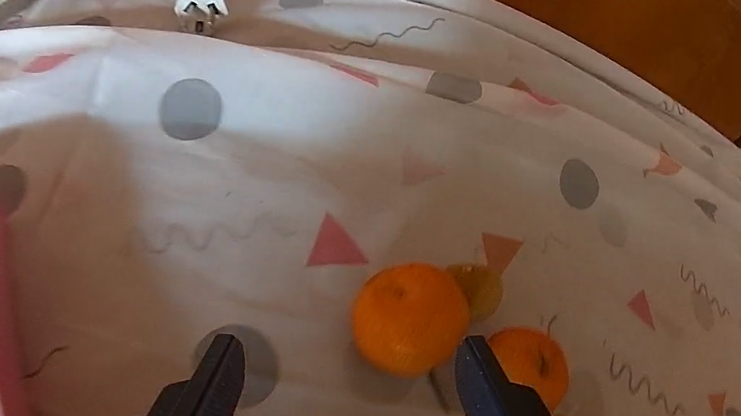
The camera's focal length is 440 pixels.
Prompt: is the small orange at pixel (410, 311) thinner than 3 centimetres across
Yes or no?
Response: No

Prompt: Need the farther of the patterned white cloth and the small orange at pixel (410, 311) from the camera.
Response: The patterned white cloth is farther.

Prompt: dist the small orange at pixel (410, 311) to the patterned white cloth at pixel (371, 115)?
Response: Roughly 10.7 centimetres in a straight line.

